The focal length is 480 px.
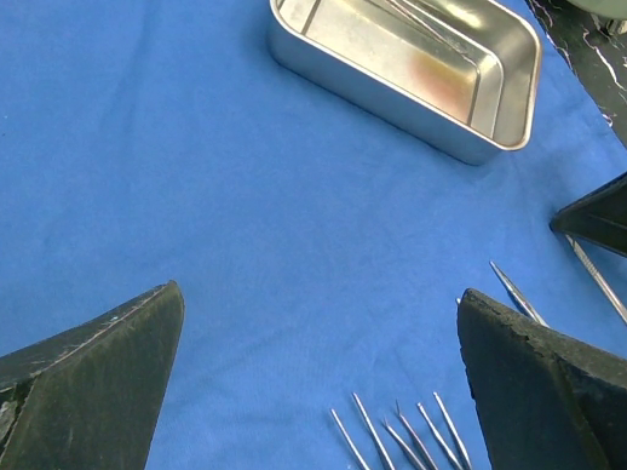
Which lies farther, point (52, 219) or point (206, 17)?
point (206, 17)

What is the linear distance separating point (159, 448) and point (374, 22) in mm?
387

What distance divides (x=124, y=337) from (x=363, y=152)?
0.30 m

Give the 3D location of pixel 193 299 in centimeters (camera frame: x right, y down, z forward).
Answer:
(-7.7, 4.1, 30.4)

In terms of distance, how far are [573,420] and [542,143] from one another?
1.455 feet

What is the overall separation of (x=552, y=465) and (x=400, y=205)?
0.31 meters

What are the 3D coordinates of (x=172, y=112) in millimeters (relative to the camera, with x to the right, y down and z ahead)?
(-100, -87, 340)

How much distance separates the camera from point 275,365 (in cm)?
30.9

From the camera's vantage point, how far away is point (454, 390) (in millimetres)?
348

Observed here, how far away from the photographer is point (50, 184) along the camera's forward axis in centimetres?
29.6

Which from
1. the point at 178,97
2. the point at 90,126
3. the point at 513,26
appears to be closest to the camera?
the point at 90,126

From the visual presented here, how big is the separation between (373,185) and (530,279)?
163mm

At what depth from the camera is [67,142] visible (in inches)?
12.13

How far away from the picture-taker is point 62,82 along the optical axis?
0.32m

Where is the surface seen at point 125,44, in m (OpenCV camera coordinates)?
(-0.135, -0.137, 0.344)

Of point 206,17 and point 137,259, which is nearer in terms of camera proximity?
point 137,259

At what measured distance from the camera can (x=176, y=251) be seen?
310mm

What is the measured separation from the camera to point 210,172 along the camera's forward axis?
0.34 m

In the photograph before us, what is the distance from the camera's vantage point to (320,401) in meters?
0.31

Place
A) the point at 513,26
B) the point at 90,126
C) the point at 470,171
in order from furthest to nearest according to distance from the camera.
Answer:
1. the point at 513,26
2. the point at 470,171
3. the point at 90,126

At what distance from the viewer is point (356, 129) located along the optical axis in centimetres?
39.2

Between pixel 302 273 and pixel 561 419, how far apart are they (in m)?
0.26

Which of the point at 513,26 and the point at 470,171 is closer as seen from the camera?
the point at 470,171
